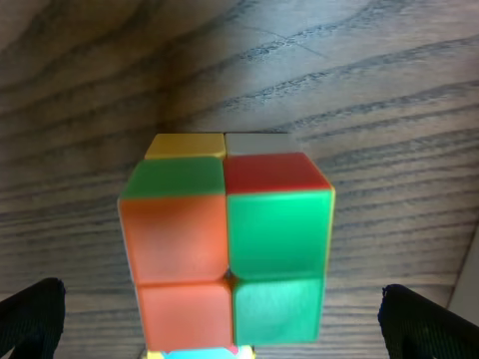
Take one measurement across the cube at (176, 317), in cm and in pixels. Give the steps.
True span ~ 2.4 cm
Opposite edges: (141, 320), (231, 313)
Span in pixels = sqrt((231 - 141)**2 + (320 - 313)**2) = 90 px
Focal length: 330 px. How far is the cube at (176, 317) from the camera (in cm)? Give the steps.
Distance from the camera = focal length * true span / span in pixels = 330 * 2.4 / 90 = 8.8 cm
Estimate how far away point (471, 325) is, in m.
0.068
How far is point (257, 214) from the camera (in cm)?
7.4
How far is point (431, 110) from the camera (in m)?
0.117
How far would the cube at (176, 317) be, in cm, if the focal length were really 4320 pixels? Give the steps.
Distance from the camera = focal length * true span / span in pixels = 4320 * 2.4 / 90 = 115.2 cm
